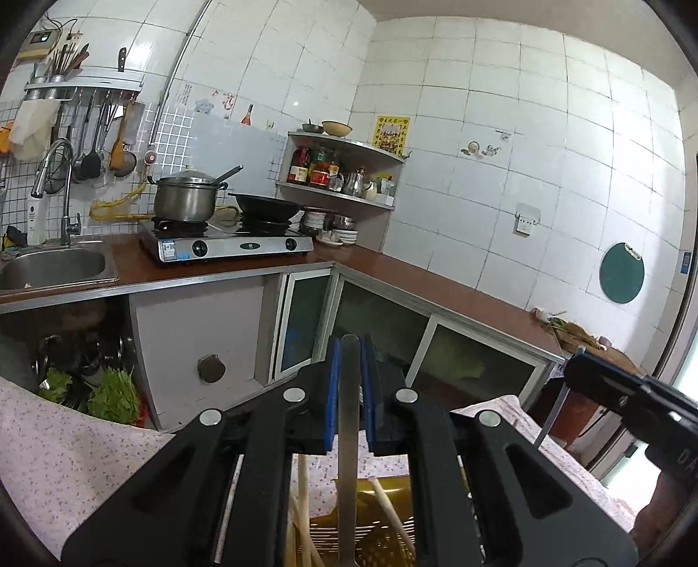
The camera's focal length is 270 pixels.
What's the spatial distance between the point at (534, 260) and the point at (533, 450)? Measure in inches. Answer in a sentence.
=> The point at (534, 260) and the point at (533, 450) are 61.5 inches apart.
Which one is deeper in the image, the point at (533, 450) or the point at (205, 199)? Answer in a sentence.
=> Depth comparison of the point at (205, 199) and the point at (533, 450): the farther is the point at (205, 199).
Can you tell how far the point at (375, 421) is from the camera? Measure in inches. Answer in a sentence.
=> Seen from the camera, the point at (375, 421) lies at a depth of 2.7 inches.
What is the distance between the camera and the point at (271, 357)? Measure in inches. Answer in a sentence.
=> The depth at the point at (271, 357) is 45.8 inches.
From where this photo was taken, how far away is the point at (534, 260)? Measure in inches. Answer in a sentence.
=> The point at (534, 260) sits 49.0 inches from the camera.
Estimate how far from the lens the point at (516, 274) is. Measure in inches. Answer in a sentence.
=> Seen from the camera, the point at (516, 274) lies at a depth of 51.7 inches.
